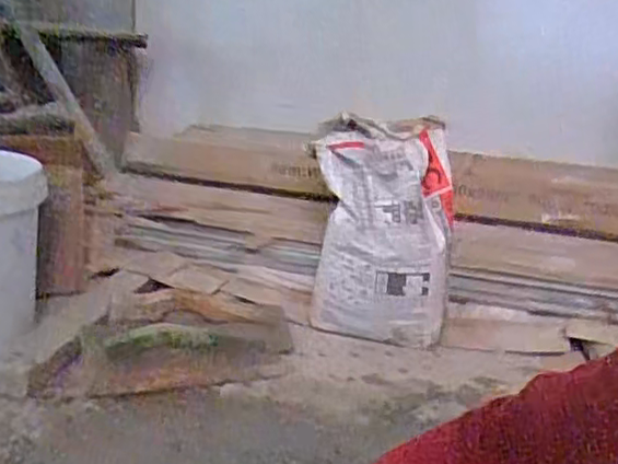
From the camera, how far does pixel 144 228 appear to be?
5.260 ft

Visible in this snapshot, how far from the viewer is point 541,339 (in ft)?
4.527

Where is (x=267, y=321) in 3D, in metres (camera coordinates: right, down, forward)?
(-0.074, 0.161, 1.321)

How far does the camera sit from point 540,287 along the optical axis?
1.466 m

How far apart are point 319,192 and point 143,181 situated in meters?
0.403

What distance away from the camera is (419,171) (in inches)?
52.07

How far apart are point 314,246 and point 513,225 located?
438 millimetres

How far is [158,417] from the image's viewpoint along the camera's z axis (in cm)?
104.9

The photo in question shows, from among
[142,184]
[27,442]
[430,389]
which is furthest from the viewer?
[142,184]

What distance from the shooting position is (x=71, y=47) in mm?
1910

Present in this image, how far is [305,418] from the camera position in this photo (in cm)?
109.8

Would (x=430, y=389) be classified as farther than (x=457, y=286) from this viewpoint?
No

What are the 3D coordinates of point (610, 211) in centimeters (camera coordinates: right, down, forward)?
(67.0, -4.5, 154.8)

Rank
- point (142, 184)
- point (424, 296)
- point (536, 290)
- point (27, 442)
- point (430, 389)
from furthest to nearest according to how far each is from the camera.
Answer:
point (142, 184) > point (536, 290) > point (424, 296) > point (430, 389) > point (27, 442)

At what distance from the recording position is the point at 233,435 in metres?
1.021

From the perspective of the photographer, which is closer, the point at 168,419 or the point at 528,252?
the point at 168,419

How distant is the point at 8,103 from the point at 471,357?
3.938 ft

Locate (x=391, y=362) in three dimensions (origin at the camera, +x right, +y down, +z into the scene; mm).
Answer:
(146, 232, 1275)

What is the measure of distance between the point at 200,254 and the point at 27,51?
0.780 metres

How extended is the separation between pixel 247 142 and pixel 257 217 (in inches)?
6.68

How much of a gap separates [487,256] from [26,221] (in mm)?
885

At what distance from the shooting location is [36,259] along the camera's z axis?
1.318 metres

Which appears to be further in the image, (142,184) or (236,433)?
(142,184)
